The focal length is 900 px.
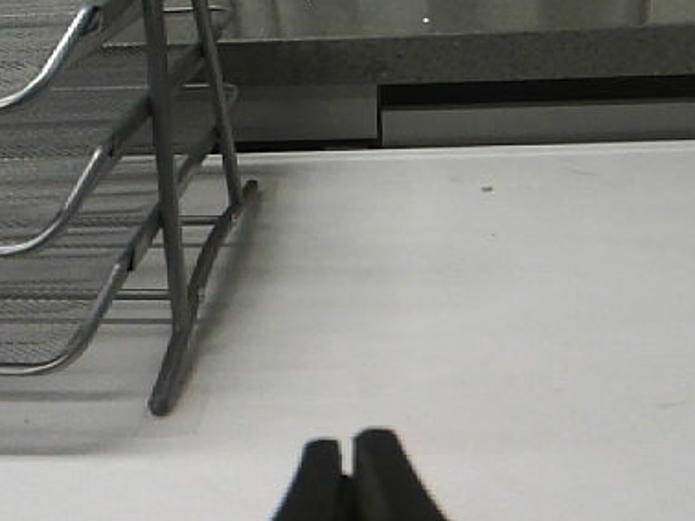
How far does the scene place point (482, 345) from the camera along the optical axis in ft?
1.587

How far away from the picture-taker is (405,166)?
28.09 inches

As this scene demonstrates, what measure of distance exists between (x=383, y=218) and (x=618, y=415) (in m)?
0.254

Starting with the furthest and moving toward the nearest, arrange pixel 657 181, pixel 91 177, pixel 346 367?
pixel 657 181 → pixel 346 367 → pixel 91 177

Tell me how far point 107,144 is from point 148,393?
5.12 inches

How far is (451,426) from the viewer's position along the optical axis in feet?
1.393

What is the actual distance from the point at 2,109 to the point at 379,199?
34.0 cm

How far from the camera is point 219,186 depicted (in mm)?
660

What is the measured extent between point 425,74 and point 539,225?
18.0cm

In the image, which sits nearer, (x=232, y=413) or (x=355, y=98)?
(x=232, y=413)

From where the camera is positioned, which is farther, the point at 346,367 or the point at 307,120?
the point at 307,120

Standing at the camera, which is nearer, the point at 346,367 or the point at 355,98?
the point at 346,367

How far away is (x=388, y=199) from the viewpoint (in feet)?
2.172

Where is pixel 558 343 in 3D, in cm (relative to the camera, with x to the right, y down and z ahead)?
(11.2, 4.4, 48.2)

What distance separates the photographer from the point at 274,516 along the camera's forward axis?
0.294ft

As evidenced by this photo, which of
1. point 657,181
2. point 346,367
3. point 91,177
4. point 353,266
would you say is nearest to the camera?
point 91,177

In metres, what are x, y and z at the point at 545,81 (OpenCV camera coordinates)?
(0.159, -0.144, 0.731)

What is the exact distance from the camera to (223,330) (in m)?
0.511

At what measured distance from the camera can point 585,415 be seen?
0.426 m

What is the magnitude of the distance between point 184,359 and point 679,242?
0.318 metres

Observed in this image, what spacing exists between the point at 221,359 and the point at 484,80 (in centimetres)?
37.2

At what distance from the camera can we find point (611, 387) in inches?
17.47

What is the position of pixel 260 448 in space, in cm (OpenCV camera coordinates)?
(-4.0, 8.6, 41.7)
